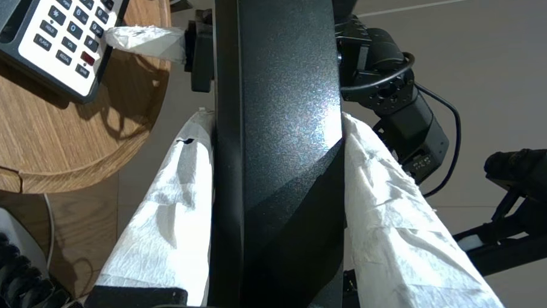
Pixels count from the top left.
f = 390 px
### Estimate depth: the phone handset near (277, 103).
That's 100mm.

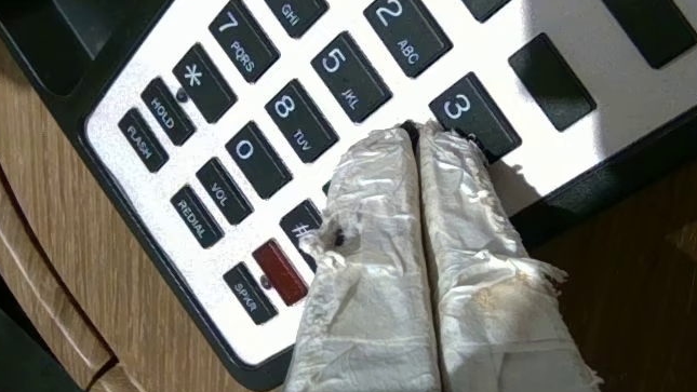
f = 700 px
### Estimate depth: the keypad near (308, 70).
That's 133mm.

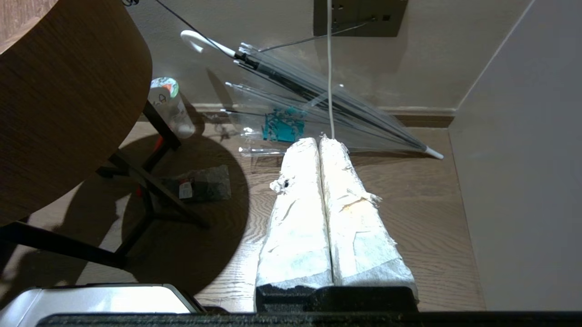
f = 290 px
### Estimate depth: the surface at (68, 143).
That's 311mm.

